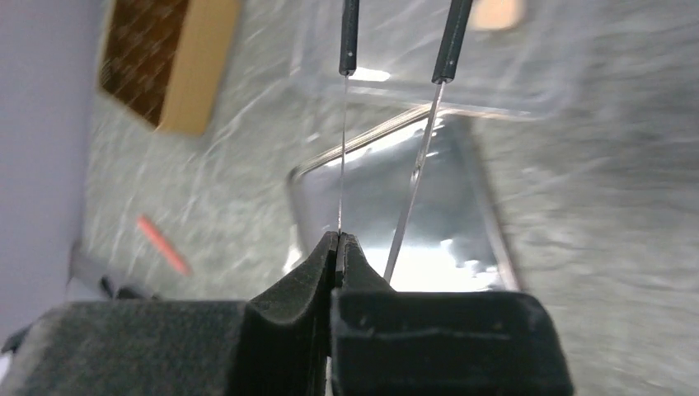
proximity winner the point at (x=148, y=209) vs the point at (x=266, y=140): the point at (x=266, y=140)
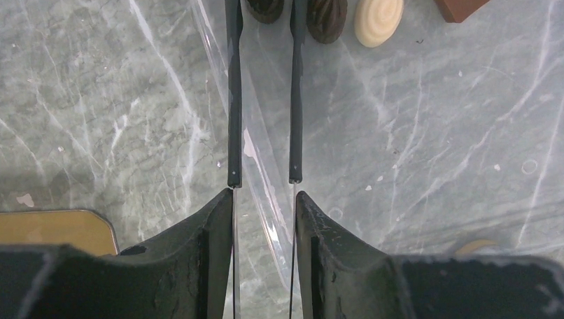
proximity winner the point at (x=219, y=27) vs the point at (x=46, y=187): the point at (x=219, y=27)
